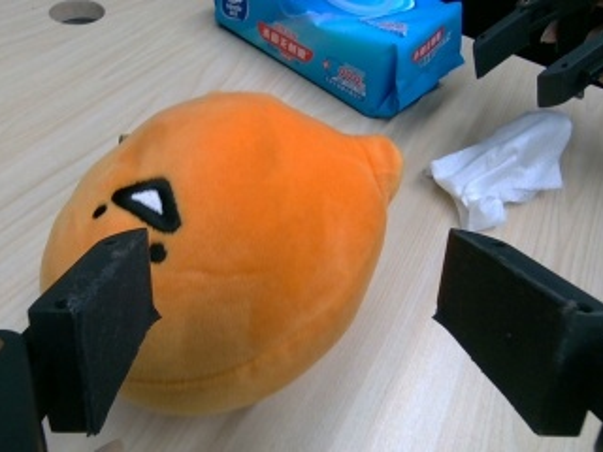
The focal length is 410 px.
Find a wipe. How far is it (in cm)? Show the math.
Pixel: (494, 174)
Edges: (493, 134), (527, 200)
Size in pixels = sqrt((527 - 493)^2 + (200 - 134)^2) = 74 px
Physical size: about 5.3 cm
Distance = focal length * physical size / size in pixels = 410 * 5.3 / 74 = 29.4 cm
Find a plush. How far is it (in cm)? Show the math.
Pixel: (259, 193)
Edges: (155, 410), (267, 96)
Size in pixels = sqrt((267 - 155)^2 + (410 - 96)^2) = 333 px
Physical size: about 11.7 cm
Distance = focal length * physical size / size in pixels = 410 * 11.7 / 333 = 14.4 cm
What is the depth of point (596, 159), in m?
0.336
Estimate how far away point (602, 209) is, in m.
0.299
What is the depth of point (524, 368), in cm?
7.3
